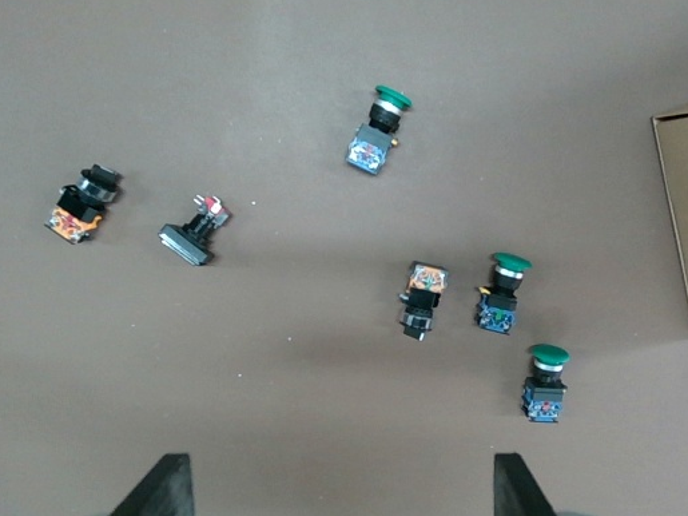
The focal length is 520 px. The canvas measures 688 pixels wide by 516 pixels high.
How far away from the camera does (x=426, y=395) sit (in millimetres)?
556

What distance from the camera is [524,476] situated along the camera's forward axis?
128 mm

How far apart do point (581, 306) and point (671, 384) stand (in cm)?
14.3

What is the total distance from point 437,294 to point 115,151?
34.8 cm

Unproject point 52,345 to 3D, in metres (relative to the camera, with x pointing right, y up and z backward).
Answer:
(-0.306, -0.093, -0.556)

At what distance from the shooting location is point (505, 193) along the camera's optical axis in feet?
1.714

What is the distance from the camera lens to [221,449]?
1.873ft

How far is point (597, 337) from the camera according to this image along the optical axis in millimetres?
542

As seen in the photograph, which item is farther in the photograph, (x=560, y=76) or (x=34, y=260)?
(x=34, y=260)

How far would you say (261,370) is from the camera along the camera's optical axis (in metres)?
0.556

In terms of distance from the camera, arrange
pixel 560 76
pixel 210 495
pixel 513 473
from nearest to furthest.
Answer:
1. pixel 513 473
2. pixel 560 76
3. pixel 210 495

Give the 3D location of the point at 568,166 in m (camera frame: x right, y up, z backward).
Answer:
(0.229, 0.093, -0.517)

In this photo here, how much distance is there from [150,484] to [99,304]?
1.527 feet

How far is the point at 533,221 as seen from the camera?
0.526 m

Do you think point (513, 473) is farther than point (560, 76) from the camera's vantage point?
No

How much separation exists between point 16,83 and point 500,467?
0.567 meters

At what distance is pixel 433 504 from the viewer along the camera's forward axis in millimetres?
576

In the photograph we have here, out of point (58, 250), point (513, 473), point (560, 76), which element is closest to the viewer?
point (513, 473)

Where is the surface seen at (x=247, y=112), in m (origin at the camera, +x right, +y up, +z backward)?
(-0.093, 0.141, -0.517)

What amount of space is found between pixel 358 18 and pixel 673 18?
30.8 centimetres

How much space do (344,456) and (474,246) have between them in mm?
273

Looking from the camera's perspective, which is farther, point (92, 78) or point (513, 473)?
point (92, 78)

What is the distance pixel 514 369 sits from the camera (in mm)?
550
